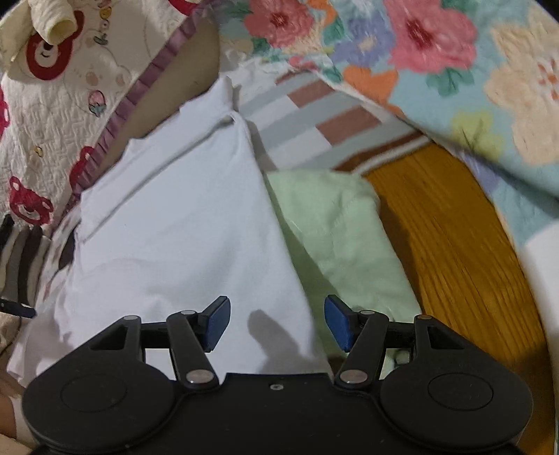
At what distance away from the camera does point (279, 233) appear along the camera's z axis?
0.196 metres

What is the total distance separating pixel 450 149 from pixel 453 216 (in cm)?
7.4

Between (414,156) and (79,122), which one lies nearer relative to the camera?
(414,156)

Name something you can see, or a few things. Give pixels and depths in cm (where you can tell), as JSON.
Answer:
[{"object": "pale green cloth", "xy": [335, 224], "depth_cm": 18.2}, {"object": "bear-print quilt", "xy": [62, 105]}]

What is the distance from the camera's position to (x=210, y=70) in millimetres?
577

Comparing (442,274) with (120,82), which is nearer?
(442,274)

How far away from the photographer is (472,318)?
14.1cm

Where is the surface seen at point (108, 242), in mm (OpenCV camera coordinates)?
(-311, -3, 419)

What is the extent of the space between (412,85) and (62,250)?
881 millimetres

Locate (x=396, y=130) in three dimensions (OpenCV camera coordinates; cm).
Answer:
(13.5, -12.6, 25.1)

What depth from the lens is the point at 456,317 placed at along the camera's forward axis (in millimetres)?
147

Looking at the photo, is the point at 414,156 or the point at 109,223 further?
the point at 109,223

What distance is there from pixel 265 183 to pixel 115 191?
452 millimetres

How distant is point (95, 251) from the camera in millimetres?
432

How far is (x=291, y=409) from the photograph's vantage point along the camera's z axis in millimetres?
49

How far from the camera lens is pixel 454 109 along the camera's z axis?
17.1cm

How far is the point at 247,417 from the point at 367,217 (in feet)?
0.498

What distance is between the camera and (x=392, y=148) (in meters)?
0.242
